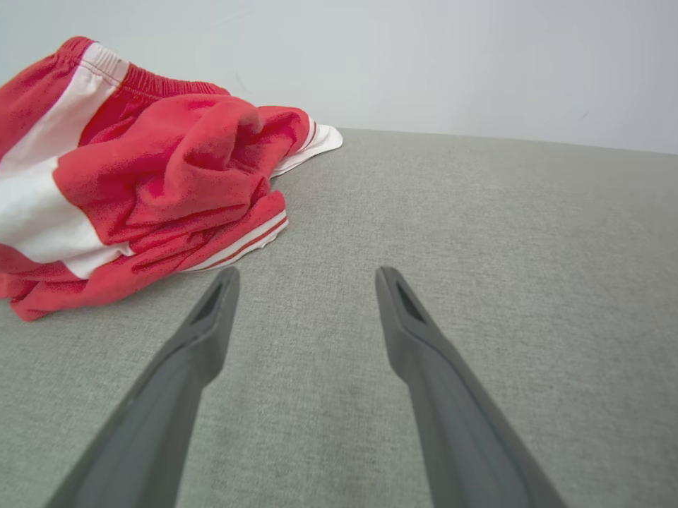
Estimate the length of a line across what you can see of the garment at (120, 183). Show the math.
Physical span ≈ 19.3 cm
Edge pixels: (27, 320), (190, 82)
Span in the image = √((190 − 27)² + (320 − 82)²) = 288 px
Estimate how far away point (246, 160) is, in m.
0.266
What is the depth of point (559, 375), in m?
0.165
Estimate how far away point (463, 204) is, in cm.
26.5
